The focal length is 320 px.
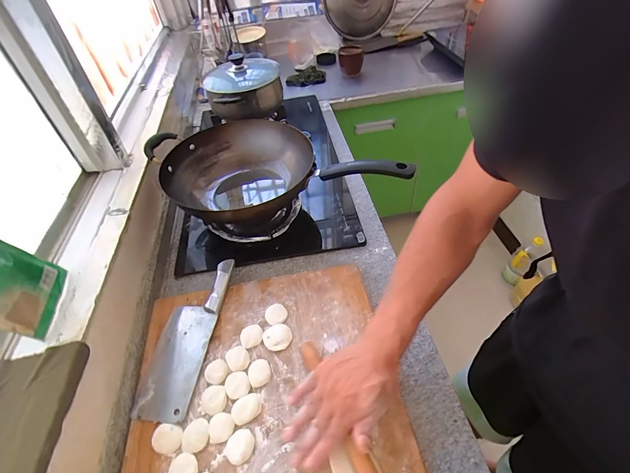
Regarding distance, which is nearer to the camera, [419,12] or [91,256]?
[91,256]

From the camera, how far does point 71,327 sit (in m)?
0.440

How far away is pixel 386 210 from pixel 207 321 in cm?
118.6

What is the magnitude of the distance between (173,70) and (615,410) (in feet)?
4.685

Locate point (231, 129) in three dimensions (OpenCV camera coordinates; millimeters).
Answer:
(-206, -265, 797)

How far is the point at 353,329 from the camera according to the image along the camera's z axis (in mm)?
540

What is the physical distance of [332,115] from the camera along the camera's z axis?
3.507ft

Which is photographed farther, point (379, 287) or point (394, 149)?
point (394, 149)

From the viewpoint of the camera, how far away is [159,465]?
0.434 meters

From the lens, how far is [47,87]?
0.580 metres

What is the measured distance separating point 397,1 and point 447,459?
1671 mm

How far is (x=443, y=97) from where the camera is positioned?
1.264 meters

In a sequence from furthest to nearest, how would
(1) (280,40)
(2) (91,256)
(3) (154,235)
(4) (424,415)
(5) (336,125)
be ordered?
(1) (280,40), (5) (336,125), (3) (154,235), (2) (91,256), (4) (424,415)

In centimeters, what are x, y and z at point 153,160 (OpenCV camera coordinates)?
(-35.2, -16.6, 70.2)

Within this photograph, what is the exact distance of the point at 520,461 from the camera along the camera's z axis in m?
0.619

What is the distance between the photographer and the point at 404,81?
54.87 inches

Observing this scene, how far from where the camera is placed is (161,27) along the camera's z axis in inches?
56.65

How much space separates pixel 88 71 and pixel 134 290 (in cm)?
60.3

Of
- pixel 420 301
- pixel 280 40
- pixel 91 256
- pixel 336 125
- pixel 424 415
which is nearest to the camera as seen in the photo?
pixel 420 301

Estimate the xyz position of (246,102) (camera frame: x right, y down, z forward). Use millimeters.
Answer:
(-187, -365, 877)

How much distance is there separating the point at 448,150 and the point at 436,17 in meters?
0.618

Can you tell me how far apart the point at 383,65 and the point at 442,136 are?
15.58 inches

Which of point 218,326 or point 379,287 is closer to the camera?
point 218,326
